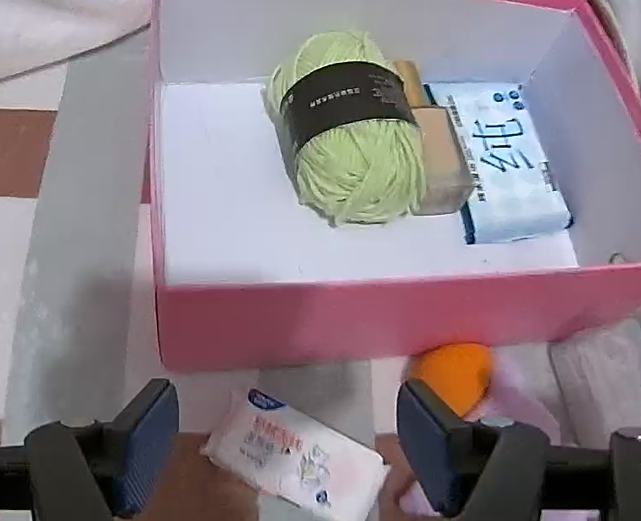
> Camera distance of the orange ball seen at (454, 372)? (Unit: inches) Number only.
12.8
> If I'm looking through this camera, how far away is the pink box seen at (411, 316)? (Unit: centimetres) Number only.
29.2
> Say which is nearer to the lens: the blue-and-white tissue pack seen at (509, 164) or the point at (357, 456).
point at (357, 456)
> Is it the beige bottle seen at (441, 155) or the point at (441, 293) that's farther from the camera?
beige bottle seen at (441, 155)
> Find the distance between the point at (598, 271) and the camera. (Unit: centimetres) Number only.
27.7
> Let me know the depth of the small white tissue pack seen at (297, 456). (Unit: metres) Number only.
0.298
